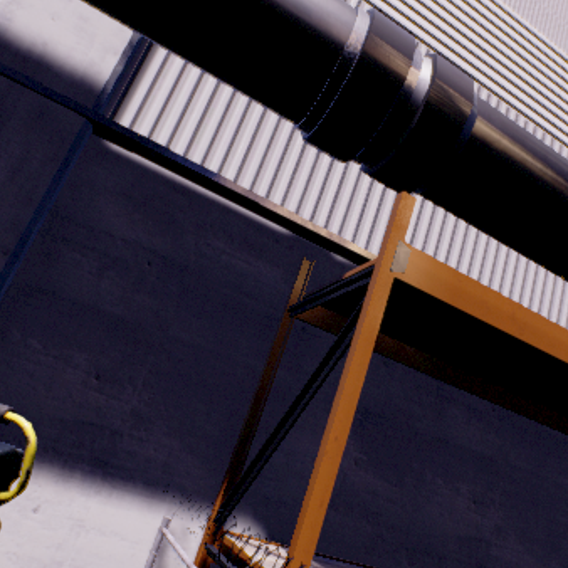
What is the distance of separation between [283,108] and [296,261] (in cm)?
151

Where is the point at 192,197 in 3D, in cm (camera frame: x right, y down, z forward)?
(-80, -78, 517)

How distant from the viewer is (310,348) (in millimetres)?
5247

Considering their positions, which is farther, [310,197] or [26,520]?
[310,197]

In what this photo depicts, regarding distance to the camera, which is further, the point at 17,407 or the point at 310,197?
the point at 310,197

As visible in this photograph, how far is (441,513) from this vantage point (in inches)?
210

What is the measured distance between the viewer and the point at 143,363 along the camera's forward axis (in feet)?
15.5

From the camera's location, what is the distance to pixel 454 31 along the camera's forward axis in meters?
6.81

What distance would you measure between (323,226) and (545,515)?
421 centimetres

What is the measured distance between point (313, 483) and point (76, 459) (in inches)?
88.6

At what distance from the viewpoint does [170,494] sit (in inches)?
180

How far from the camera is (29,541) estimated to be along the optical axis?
420cm

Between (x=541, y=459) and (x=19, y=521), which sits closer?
(x=19, y=521)

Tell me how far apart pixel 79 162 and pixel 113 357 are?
5.50 ft

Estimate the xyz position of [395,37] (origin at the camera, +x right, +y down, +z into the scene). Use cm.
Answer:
(90, -192, 423)

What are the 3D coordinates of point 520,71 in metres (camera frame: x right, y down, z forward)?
(3.25, -2.90, 7.11)

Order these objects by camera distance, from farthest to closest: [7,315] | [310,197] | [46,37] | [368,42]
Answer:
[310,197] > [46,37] > [7,315] > [368,42]

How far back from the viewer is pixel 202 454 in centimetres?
472

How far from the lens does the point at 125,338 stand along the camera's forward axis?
4719mm

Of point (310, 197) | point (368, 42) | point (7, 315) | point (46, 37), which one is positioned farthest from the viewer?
point (310, 197)

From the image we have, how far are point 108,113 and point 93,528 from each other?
347cm

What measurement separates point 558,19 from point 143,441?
797 cm

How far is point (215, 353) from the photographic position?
4.94m
